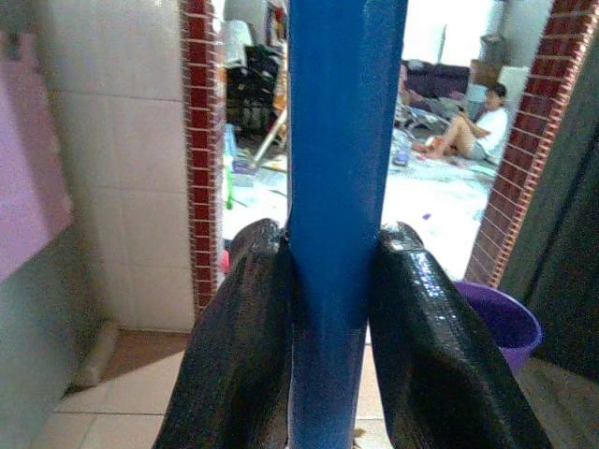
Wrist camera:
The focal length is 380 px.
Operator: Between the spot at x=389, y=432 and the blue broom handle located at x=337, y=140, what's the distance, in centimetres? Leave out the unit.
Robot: 6
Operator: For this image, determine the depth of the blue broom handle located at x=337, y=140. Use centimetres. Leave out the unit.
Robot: 7
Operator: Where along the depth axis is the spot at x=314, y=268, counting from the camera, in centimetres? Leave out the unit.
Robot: 8
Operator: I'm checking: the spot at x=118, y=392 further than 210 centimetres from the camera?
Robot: nope
